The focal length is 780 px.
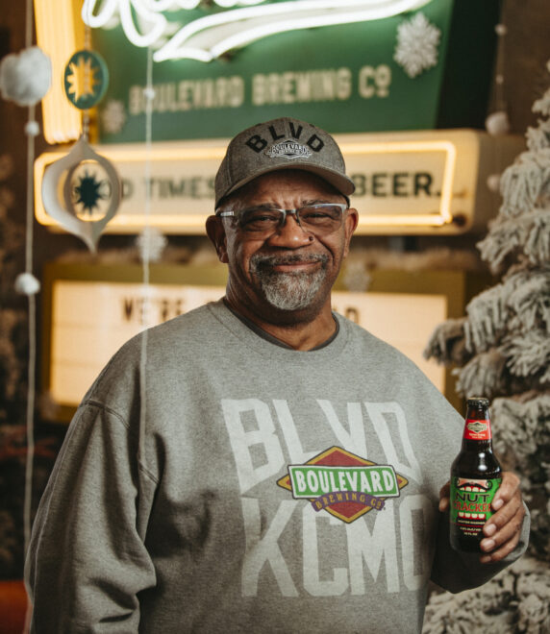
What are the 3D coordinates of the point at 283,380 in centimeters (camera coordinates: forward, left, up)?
(173, -2, -14)

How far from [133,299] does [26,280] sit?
2024 mm

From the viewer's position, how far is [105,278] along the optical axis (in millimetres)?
4102

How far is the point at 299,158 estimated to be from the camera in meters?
1.78

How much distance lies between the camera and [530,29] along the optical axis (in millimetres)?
2955

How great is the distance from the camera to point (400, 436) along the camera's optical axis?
5.86ft

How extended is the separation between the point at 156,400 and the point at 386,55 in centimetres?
225

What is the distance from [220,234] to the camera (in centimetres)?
192

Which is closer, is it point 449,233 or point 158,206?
point 449,233

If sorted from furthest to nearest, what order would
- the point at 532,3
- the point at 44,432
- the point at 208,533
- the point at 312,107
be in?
the point at 44,432 → the point at 312,107 → the point at 532,3 → the point at 208,533

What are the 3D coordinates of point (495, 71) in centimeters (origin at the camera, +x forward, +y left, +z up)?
(305, -87, 97)

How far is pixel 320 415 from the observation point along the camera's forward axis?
1715 mm

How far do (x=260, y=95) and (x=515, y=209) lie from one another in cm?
157

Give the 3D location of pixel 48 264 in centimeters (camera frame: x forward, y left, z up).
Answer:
(431, 126, 29)

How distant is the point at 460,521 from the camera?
5.45ft

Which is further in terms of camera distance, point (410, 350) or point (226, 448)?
point (410, 350)

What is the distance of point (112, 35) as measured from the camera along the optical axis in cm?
395

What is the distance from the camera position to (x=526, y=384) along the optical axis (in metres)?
2.62

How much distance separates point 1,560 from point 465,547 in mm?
3453

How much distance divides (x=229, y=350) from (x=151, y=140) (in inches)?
93.5

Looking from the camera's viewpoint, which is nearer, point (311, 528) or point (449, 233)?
point (311, 528)

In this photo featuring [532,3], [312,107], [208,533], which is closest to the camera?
[208,533]

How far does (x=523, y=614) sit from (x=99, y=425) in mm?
1579
